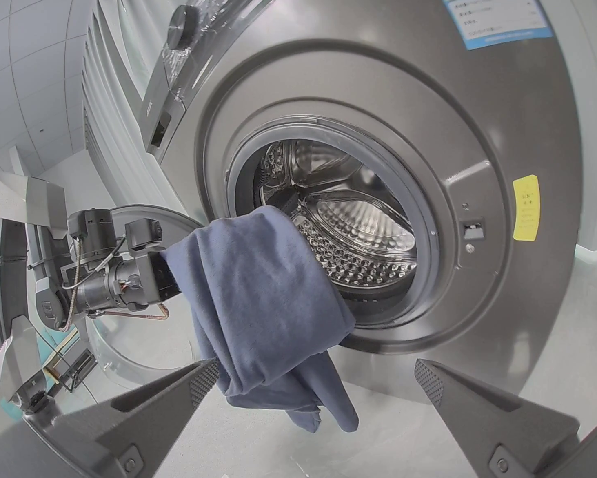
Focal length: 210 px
**Question:** Looking at this photo, what's the depth of the point at (252, 382) in meters? Roughly is fine. Answer in JSON.
**Answer:** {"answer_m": 0.13}

**Question:** Distance of the point at (497, 360) relative to the point at (451, 88) in meters? Roughly is fine. Answer in JSON.
**Answer:** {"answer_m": 0.33}

**Question:** For this image, determine the depth of the point at (497, 360). Answer in meters. Roughly is fine. Answer in JSON.
**Answer:** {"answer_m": 0.19}

**Question:** Estimate the distance between the camera and the point at (497, 170). Answer in meters. Roughly is fine. Answer in JSON.
**Answer:** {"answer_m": 0.11}

